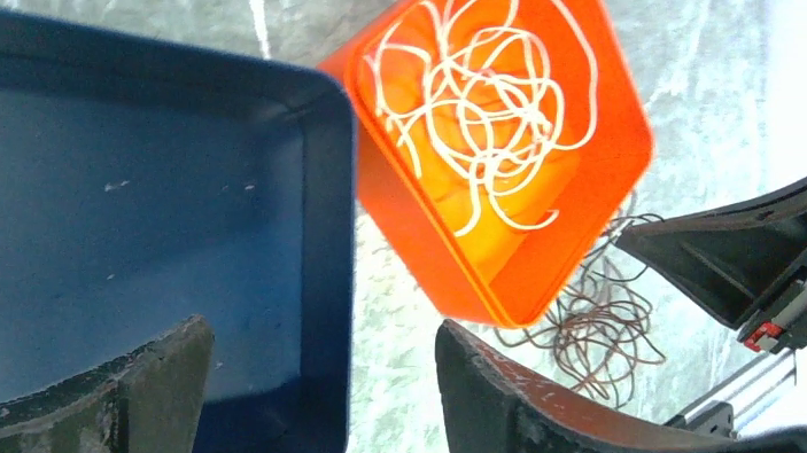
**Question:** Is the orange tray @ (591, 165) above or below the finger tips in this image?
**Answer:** In the image, the orange tray @ (591, 165) is above the finger tips.

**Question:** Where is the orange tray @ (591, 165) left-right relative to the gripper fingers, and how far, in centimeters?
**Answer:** The left/right displacement of the orange tray @ (591, 165) relative to the tool tip is 19.3 cm to the right.

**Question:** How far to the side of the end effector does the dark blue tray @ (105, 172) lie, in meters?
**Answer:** The lateral move that lines the hand up with the dark blue tray @ (105, 172) is 0.101 m to the left.

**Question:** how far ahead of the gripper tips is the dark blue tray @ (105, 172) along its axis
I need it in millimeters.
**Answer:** To be level with the dark blue tray @ (105, 172), the gripper must still advance 91 mm.

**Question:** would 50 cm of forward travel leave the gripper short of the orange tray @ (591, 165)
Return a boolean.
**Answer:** false

